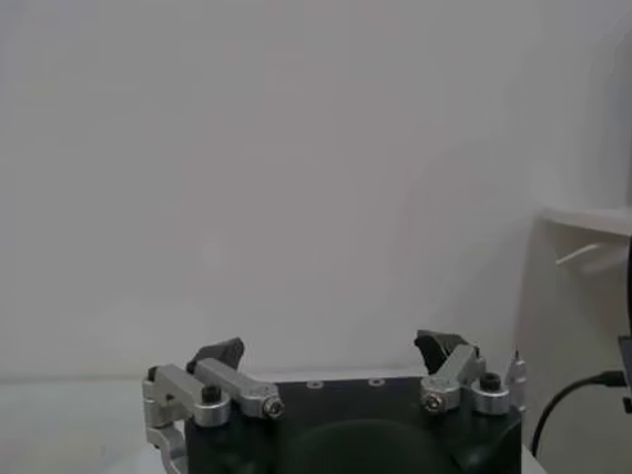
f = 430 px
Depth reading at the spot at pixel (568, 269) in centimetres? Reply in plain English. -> 59 centimetres or so.
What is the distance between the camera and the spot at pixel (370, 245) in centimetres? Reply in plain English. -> The depth is 59 centimetres.
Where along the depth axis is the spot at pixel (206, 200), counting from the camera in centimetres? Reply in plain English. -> Looks like 57 centimetres.
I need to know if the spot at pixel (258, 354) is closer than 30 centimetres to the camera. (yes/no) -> No
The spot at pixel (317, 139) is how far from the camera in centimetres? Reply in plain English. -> 56 centimetres or so.
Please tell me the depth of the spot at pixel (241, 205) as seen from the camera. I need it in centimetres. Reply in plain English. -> Somewhere near 57 centimetres.
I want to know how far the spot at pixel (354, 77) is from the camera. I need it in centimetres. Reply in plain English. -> 55 centimetres, roughly.
